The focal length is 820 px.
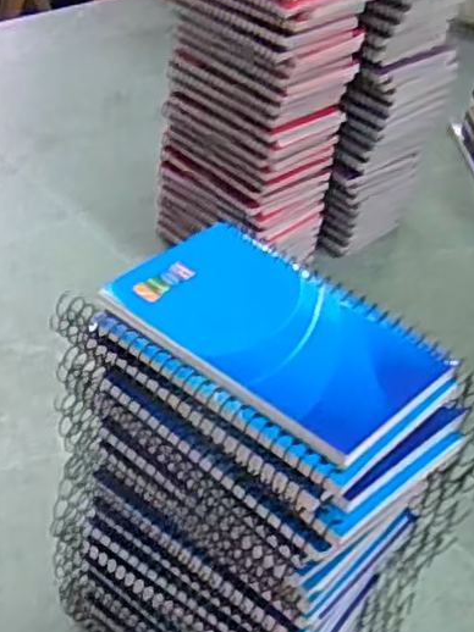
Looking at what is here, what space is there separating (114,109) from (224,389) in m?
0.754

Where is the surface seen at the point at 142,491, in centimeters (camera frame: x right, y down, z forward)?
(-4.5, 8.4, 38.3)

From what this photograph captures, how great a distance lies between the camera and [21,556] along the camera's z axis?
0.522 meters

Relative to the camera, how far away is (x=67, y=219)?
32.92 inches

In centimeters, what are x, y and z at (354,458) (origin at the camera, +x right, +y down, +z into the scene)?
(4.2, 5.1, 29.2)

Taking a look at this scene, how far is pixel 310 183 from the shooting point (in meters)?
0.747

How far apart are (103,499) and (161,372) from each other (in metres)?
0.116

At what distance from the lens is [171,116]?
0.750 meters

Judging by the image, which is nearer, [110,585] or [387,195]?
[110,585]

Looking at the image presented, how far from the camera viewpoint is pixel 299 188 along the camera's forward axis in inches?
29.10

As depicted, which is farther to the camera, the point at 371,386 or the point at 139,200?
the point at 139,200

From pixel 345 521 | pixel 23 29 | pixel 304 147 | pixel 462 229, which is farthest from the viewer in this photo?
pixel 23 29

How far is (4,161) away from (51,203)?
3.94 inches

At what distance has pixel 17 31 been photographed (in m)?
1.214

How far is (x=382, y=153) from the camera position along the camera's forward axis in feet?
2.498

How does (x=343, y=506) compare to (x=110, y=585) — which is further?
(x=110, y=585)

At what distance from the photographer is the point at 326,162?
2.446 ft

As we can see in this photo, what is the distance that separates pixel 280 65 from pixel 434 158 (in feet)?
1.414

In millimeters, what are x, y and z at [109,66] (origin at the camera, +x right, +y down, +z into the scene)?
(-169, -329, 1085)

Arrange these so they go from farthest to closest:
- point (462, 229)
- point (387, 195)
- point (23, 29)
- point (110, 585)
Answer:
point (23, 29) → point (462, 229) → point (387, 195) → point (110, 585)

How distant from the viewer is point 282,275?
372 millimetres

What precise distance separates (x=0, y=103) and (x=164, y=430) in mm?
782

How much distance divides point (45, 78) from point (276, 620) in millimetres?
882
